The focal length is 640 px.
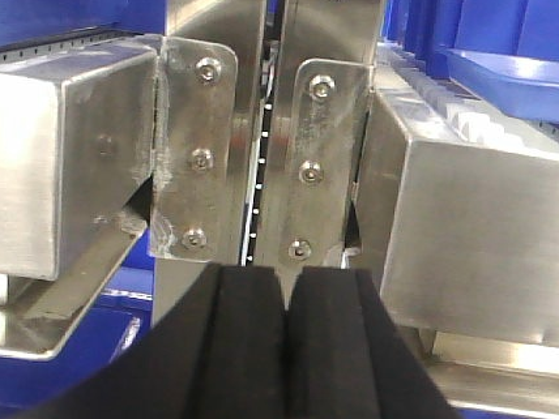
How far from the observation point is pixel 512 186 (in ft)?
0.704

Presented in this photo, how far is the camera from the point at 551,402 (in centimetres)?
24.8

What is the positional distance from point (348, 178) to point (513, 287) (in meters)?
0.123

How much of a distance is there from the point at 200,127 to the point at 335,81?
0.231 ft

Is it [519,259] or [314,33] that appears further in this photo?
[314,33]

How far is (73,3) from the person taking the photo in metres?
0.473

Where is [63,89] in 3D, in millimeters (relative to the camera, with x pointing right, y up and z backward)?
(-65, 36, -193)

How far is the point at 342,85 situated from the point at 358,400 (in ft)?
0.843

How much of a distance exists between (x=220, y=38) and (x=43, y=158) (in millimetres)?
113

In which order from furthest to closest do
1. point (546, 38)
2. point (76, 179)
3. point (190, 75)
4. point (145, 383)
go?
point (546, 38) > point (190, 75) > point (76, 179) > point (145, 383)

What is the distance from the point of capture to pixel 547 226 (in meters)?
0.218

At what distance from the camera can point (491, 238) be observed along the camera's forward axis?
0.221m

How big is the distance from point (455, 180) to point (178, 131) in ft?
0.527

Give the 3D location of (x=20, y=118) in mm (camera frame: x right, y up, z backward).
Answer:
(-80, 28, -199)

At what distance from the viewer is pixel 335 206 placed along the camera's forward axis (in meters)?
0.335

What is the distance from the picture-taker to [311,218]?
336 mm

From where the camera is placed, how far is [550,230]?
21.9 centimetres

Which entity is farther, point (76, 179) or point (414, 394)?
point (76, 179)

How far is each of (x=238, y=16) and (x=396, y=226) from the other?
13.8 centimetres

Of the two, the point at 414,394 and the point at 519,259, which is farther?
the point at 519,259

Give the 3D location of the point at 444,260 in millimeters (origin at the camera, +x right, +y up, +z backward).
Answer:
(57, -17, -225)

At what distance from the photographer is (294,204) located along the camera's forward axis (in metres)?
0.328

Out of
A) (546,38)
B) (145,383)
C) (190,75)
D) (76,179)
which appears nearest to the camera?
(145,383)
